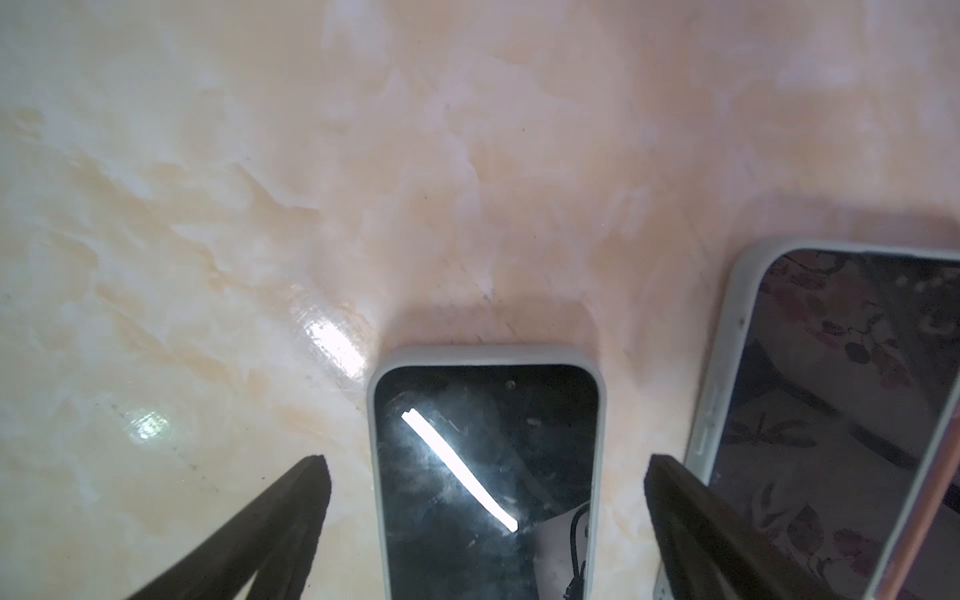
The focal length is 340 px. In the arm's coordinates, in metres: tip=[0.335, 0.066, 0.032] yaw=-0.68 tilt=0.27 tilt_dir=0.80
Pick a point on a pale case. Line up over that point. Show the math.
Pale case: pixel (485, 354)
Where the gripper would land: (482, 438)
Gap right in the image ≈ 0.001 m
Gap up in the image ≈ 0.027 m
Image right, in the arm's axes = (cos(yaw), sin(yaw)) = (cos(-0.68), sin(-0.68)) = (0.778, -0.629)
Image up, in the arm's axes = (-sin(yaw), cos(yaw)) = (0.629, 0.778)
Move = gap right × image right + gap up × image up = 0.001 × (0.778, -0.629) + 0.027 × (0.629, 0.778) = (0.018, 0.020) m
New position = tip + move = (0.335, 0.066) + (0.018, 0.020) = (0.353, 0.086) m
Distance to move = √(0.018² + 0.020²) = 0.027 m
Lined up before the move (within 0.02 m)? 0.027 ≥ 0.02, so no
